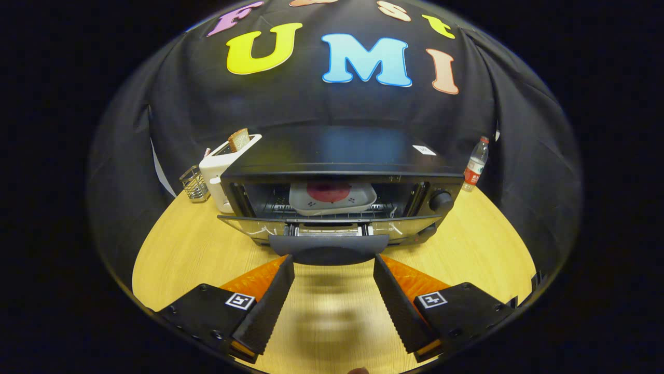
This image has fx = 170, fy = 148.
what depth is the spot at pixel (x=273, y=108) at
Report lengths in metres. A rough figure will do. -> around 0.55 m
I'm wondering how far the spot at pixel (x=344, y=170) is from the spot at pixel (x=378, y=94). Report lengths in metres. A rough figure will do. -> around 0.59 m
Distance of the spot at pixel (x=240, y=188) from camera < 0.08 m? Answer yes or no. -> no
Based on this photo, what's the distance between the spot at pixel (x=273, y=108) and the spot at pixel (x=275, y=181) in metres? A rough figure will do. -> around 0.56 m
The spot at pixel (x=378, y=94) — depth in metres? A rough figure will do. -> around 0.56 m
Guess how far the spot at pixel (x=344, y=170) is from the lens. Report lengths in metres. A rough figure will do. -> around 0.17 m
